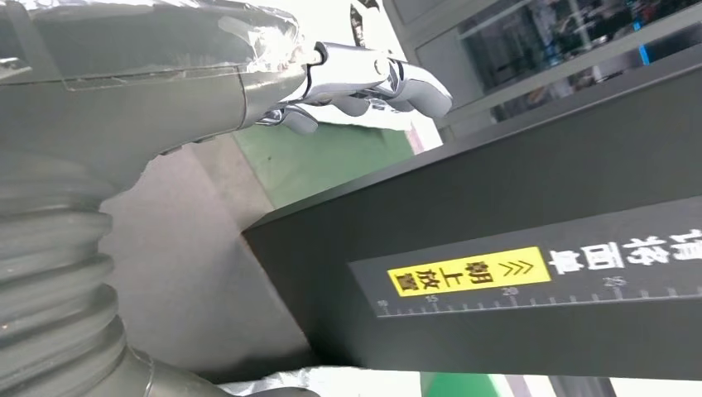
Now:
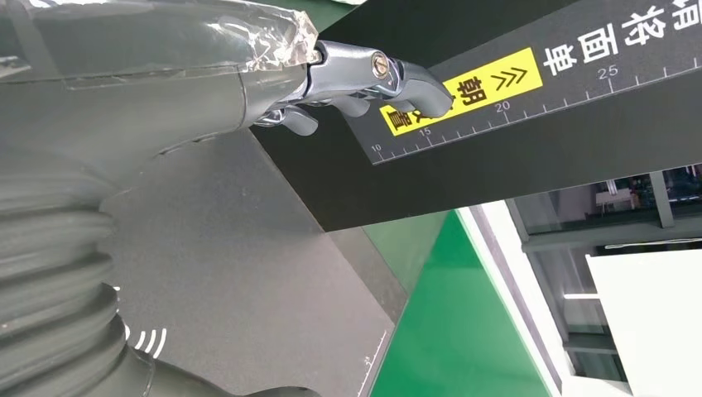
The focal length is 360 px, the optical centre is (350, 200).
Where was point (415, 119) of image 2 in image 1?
[422, 286]
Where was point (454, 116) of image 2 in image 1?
[461, 290]
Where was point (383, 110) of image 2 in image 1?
[391, 272]
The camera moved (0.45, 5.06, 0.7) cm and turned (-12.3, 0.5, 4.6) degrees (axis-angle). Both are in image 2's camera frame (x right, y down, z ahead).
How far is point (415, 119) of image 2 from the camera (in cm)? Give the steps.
Match in image 1: (422, 286)
Lens distortion: small
Without the rotation = (422, 286) rotated by (12.3, -0.5, -4.6) degrees = (420, 201)
Shift in y = 201 - 119 = 82 px
Pixels from centre = 201 - 200 = 1 px
Depth = (focal length · move down - pixels from centre · move ahead) / shift = (360 · 5.06 - 1 · 0.7) / 82 = (1821.6 - 0.7) / 82 = 1820.9 / 82 = 22.2 cm
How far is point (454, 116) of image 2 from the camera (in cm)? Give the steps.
Match in image 1: (461, 290)
Lens distortion: small
Without the rotation = (461, 290) rotated by (12.3, -0.5, -4.6) degrees = (458, 202)
Shift in y = 202 - 116 = 86 px
Pixels from centre = 202 - 200 = 2 px
Depth = (focal length · move down - pixels from centre · move ahead) / shift = (360 · 5.06 - 2 · 0.7) / 86 = (1821.6 - 1.4) / 86 = 1820.2 / 86 = 21.2 cm
